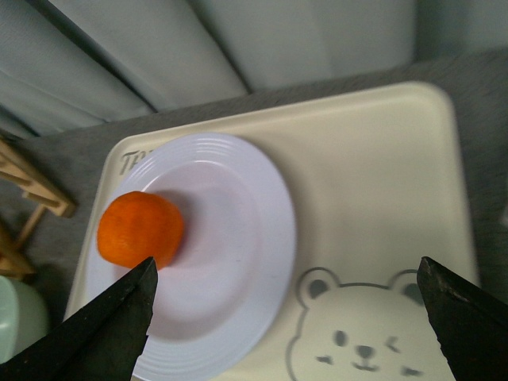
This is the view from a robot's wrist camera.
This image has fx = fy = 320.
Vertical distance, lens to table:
25.7cm
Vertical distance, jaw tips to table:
16.1cm
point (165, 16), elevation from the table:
11.9cm
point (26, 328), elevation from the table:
3.6cm
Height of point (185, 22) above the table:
10.5cm
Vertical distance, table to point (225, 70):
4.2cm
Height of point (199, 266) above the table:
0.0cm
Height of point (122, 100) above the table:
3.4cm
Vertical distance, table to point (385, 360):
0.0cm
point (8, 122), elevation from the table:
3.7cm
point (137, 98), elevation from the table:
2.3cm
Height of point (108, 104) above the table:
3.8cm
